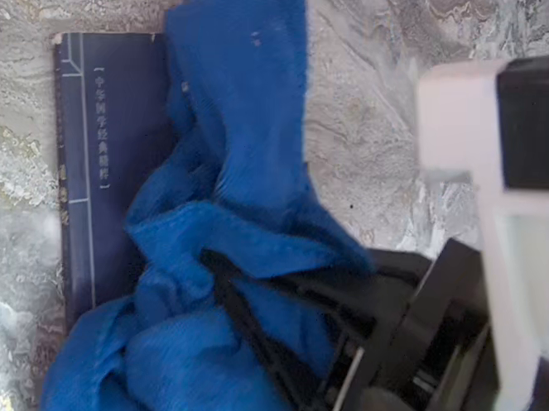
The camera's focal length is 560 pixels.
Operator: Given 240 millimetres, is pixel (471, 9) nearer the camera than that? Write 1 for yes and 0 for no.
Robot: 0
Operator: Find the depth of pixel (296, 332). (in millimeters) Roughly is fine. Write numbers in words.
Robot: two hundred thirty-five millimetres
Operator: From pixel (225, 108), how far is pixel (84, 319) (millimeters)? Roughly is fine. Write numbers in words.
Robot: one hundred millimetres
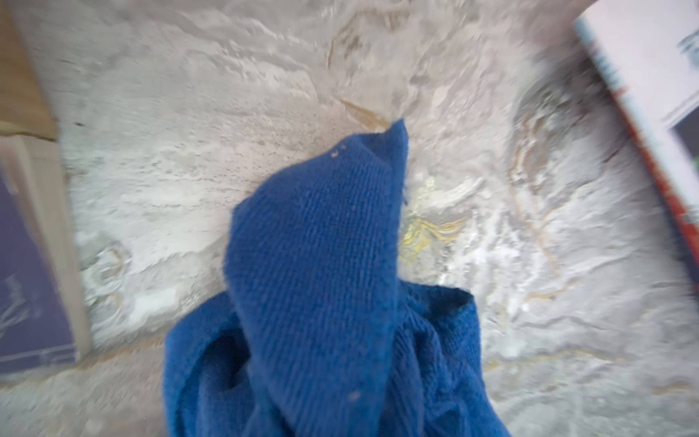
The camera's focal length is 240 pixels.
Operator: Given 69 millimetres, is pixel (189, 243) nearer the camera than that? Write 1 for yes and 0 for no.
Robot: 0
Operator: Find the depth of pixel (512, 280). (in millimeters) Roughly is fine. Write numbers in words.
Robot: one hundred eighty millimetres
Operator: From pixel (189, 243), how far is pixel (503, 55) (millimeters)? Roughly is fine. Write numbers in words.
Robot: two hundred sixty millimetres
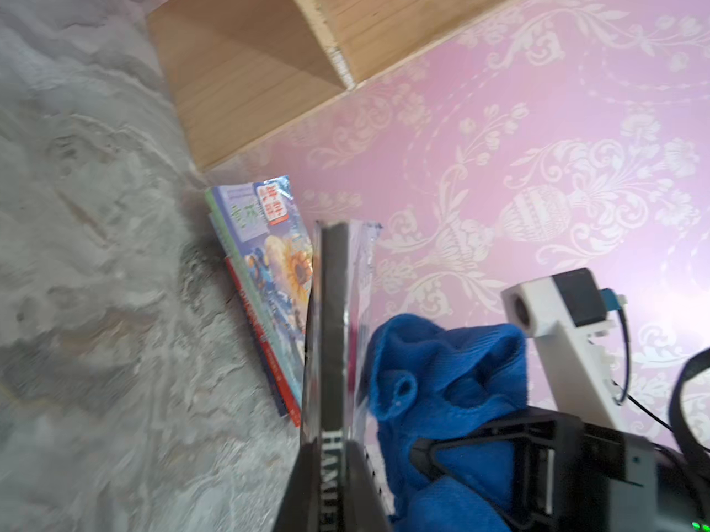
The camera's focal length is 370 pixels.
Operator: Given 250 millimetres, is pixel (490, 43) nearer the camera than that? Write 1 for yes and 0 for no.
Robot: 0
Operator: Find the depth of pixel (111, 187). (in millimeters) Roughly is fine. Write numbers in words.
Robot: three hundred millimetres
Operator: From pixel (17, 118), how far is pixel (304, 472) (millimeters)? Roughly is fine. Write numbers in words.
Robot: three hundred seven millimetres
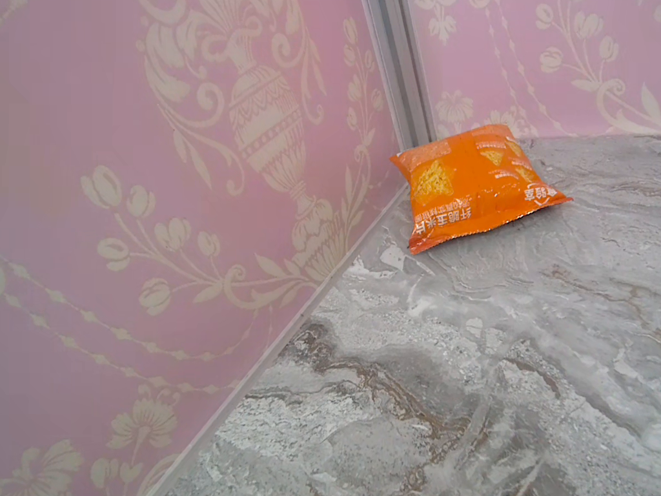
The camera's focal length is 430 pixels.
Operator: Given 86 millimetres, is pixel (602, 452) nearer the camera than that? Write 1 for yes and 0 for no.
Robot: 0
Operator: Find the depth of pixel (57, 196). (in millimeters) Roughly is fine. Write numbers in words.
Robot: two hundred ninety millimetres
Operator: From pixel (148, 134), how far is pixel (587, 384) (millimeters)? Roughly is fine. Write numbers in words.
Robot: three hundred eighteen millimetres
